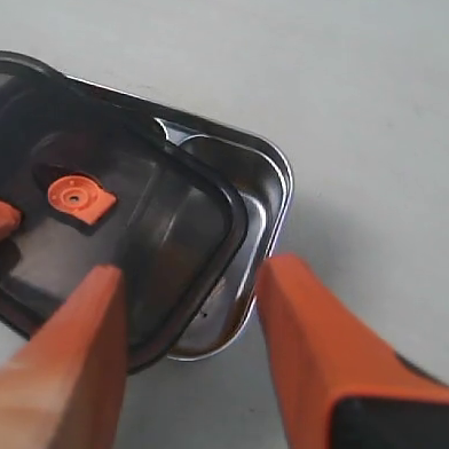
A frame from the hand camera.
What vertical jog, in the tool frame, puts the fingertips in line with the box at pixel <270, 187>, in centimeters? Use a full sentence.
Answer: For the arm to point straight at the box at pixel <270, 187>, its up/down shift in the gripper frame is 8.5 cm down.
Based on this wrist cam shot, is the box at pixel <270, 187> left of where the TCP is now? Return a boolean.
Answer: false
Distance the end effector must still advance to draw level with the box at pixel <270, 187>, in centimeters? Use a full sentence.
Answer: Along the tool axis, the box at pixel <270, 187> sits beyond the tool tip by 25.4 cm.
